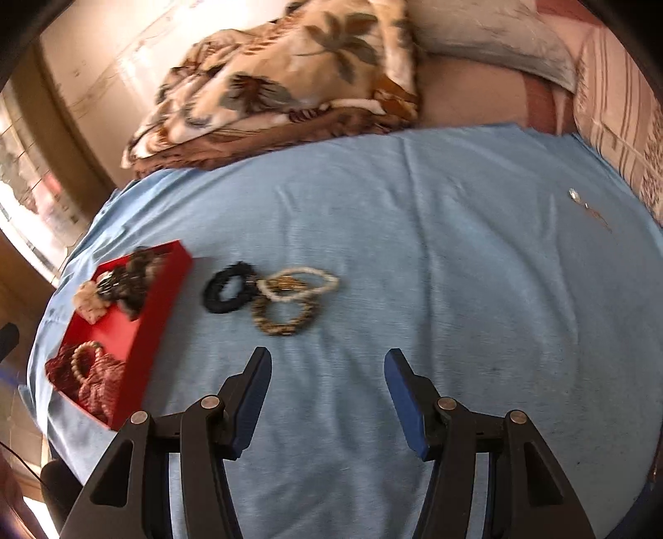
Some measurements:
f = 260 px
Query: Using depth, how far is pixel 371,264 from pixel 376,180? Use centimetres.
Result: 13.9 cm.
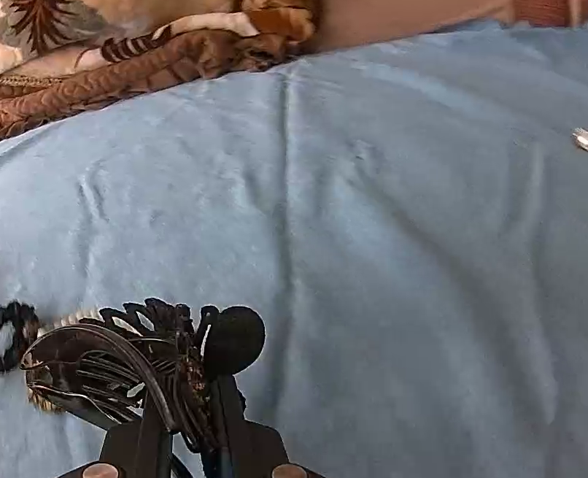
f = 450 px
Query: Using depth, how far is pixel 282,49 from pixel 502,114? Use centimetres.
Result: 25.2 cm.
